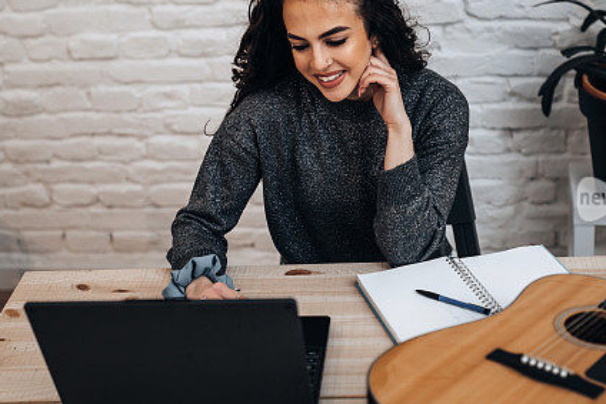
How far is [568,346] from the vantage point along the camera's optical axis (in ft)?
3.53

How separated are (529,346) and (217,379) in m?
0.41

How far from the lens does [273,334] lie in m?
1.03

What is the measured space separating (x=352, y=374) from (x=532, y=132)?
1.41m

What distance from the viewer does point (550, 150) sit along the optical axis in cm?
243

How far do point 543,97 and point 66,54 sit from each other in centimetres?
137

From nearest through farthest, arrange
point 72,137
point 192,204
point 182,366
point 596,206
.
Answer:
point 182,366
point 192,204
point 596,206
point 72,137

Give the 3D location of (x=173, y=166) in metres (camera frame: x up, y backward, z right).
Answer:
(0.11, -2.61, -0.40)

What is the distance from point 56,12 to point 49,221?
705mm

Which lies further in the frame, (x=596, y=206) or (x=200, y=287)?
(x=596, y=206)

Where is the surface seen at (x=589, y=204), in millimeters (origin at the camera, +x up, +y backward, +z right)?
(-7, -2142, 742)

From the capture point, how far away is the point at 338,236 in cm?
179

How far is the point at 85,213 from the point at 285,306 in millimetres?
1857

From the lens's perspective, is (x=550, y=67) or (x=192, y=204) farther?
(x=550, y=67)

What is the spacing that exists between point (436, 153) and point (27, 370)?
850 millimetres

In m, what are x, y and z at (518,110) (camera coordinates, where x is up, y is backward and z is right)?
(0.26, -2.38, 0.62)

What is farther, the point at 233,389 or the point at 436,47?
the point at 436,47

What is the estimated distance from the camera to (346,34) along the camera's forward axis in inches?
59.6

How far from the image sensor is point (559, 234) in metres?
2.56

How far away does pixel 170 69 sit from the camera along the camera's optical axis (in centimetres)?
246

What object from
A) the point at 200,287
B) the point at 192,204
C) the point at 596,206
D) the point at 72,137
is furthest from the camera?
the point at 72,137

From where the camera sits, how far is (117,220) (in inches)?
107

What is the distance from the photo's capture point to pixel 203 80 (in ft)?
8.09
